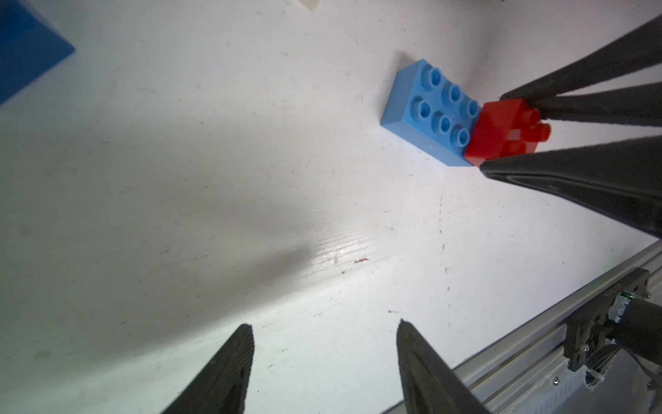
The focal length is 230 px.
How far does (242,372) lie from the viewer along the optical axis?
0.084 m

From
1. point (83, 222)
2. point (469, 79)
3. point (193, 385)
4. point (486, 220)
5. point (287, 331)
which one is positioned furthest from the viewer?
point (486, 220)

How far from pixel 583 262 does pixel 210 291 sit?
0.388m

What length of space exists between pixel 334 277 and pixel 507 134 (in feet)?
0.382

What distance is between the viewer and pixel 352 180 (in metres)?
0.132

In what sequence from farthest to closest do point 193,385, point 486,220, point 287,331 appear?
point 486,220 > point 287,331 > point 193,385

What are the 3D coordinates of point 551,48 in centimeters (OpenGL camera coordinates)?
(17.9, 11.7, -18.5)

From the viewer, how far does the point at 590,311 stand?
274 mm

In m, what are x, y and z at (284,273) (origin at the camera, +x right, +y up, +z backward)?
(-0.023, -0.035, -0.125)

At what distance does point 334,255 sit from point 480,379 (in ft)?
0.673

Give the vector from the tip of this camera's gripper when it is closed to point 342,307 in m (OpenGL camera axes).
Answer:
(0.009, -0.010, -0.048)

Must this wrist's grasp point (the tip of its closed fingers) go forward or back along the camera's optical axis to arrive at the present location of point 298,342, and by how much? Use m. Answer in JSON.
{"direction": "forward", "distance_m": 0.040}

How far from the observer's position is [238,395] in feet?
0.268

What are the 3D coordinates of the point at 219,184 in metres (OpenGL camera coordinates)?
(-0.050, 0.009, -0.106)

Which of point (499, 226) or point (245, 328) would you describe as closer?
point (245, 328)

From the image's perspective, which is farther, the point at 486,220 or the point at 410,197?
the point at 486,220

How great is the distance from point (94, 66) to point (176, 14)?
35 mm

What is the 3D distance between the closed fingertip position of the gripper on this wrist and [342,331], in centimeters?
5.8

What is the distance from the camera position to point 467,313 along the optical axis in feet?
0.639

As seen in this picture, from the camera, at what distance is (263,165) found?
4.41 inches

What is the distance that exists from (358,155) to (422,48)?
71 mm

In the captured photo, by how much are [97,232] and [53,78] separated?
5.3 centimetres

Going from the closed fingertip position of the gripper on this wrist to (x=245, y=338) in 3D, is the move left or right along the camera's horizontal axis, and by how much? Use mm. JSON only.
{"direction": "left", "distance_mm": 31}

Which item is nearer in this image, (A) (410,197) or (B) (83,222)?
(B) (83,222)

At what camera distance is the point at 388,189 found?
143 millimetres

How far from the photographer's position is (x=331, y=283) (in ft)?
0.452

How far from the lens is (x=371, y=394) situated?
0.166 metres
